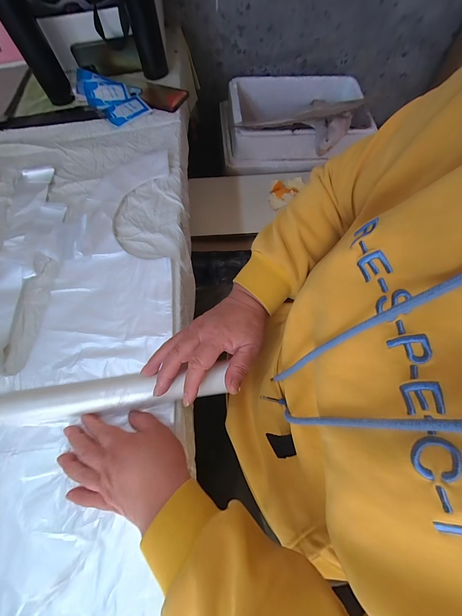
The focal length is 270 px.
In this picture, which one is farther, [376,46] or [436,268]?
[376,46]

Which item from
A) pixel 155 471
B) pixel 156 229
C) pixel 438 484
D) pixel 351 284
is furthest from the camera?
pixel 156 229

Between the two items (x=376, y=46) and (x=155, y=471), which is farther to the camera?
(x=376, y=46)

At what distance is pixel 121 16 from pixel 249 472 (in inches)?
34.58

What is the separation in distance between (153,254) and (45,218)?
222 millimetres

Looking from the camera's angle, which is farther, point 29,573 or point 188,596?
point 29,573

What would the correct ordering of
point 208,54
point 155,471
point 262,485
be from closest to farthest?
point 155,471
point 262,485
point 208,54

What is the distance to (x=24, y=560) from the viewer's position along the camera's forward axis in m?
0.304

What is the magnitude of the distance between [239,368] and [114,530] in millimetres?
228

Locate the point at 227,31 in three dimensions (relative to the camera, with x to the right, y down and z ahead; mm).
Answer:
(-9, -777, 708)

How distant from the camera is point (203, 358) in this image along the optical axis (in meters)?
0.309

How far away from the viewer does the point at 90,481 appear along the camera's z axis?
12.48 inches

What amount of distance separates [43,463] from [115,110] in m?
0.652

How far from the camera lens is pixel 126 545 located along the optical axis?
0.314 m

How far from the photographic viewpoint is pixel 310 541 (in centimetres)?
31.2

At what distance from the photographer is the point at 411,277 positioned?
6.96 inches

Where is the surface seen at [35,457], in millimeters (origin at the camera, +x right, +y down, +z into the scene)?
(-243, 183, 346)

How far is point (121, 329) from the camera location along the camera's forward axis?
15.77 inches

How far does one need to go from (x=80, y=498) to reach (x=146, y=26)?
870 millimetres

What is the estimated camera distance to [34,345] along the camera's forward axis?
0.396 m

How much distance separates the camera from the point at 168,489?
0.279 metres

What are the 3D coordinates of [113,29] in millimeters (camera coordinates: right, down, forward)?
(-264, -624, 558)

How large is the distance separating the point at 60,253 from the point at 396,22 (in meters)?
1.119
